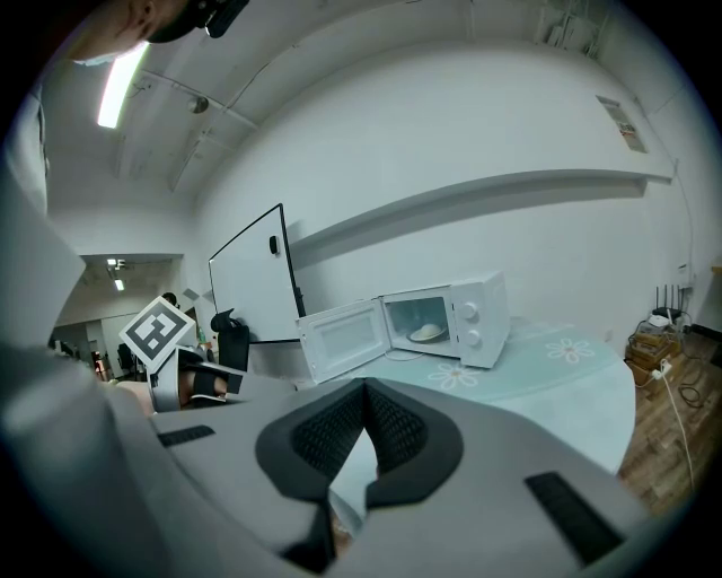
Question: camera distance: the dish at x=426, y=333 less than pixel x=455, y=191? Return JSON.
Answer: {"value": true}

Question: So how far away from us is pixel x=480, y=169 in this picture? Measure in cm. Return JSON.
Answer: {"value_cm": 70.6}

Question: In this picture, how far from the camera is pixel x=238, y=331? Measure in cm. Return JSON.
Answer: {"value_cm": 116.0}

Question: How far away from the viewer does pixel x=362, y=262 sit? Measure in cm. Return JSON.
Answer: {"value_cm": 113.8}

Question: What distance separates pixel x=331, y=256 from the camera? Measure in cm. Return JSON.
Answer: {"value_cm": 121.6}

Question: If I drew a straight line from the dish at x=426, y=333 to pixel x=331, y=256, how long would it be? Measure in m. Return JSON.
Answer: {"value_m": 0.852}

